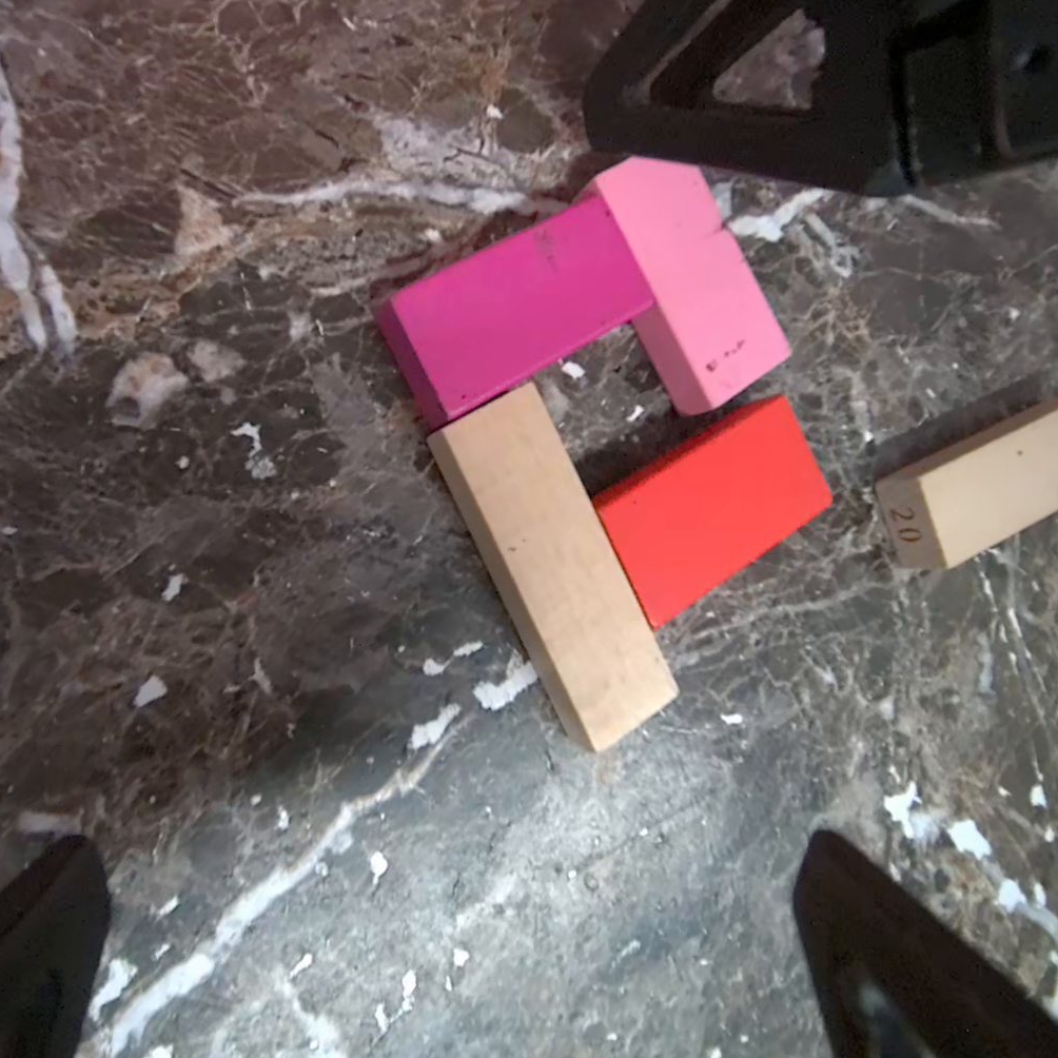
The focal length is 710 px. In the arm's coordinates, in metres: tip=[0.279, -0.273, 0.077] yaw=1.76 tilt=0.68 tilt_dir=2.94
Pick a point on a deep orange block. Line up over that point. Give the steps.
Deep orange block: at (709, 507)
Spot straight below the gripper: (359, 762)
Offset right in the image ≈ 0.080 m
Offset up in the image ≈ 0.053 m
Image right, in the arm's axes = (cos(yaw), sin(yaw)) = (cos(1.76), sin(1.76)) = (-0.188, 0.982)
Image up, in the arm's axes = (-sin(yaw), cos(yaw)) = (-0.982, -0.188)
Move = offset right · image right + offset up · image up = 0.080 · (-0.188, 0.982) + 0.053 · (-0.982, -0.188) = (-0.067, 0.069) m
Target = tip + move = (0.279, -0.273) + (-0.067, 0.069) = (0.212, -0.204) m
Length of the move = √((-0.067)² + 0.069²) = 0.096 m
Lined up before the move (within 0.02 m)? 0.096 ≥ 0.02, so no
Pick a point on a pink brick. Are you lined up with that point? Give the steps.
Pink brick: at (527, 300)
Spot straight below the gripper: (359, 762)
Offset right in the image ≈ 0.034 m
Offset up in the image ≈ 0.096 m
Image right, in the arm's axes = (cos(yaw), sin(yaw)) = (cos(1.76), sin(1.76)) = (-0.188, 0.982)
Image up, in the arm's axes = (-sin(yaw), cos(yaw)) = (-0.982, -0.188)
Move = offset right · image right + offset up · image up = 0.034 · (-0.188, 0.982) + 0.096 · (-0.982, -0.188) = (-0.101, 0.015) m
Target = tip + move = (0.279, -0.273) + (-0.101, 0.015) = (0.178, -0.258) m
Length of the move = √((-0.101)² + 0.015²) = 0.102 m
Lined up (within 0.02 m)? 0.102 ≥ 0.02, so no
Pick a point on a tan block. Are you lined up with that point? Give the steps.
Tan block: at (512, 481)
Spot straight below the gripper: (359, 762)
Offset right in the image ≈ 0.030 m
Offset up in the image ≈ 0.057 m
Image right, in the arm's axes = (cos(yaw), sin(yaw)) = (cos(1.76), sin(1.76)) = (-0.188, 0.982)
Image up, in the arm's axes = (-sin(yaw), cos(yaw)) = (-0.982, -0.188)
Move = offset right · image right + offset up · image up = 0.030 · (-0.188, 0.982) + 0.057 · (-0.982, -0.188) = (-0.062, 0.019) m
Target = tip + move = (0.279, -0.273) + (-0.062, 0.019) = (0.217, -0.254) m
Length of the move = √((-0.062)² + 0.019²) = 0.065 m
Lined up (within 0.02 m)? 0.065 ≥ 0.02, so no
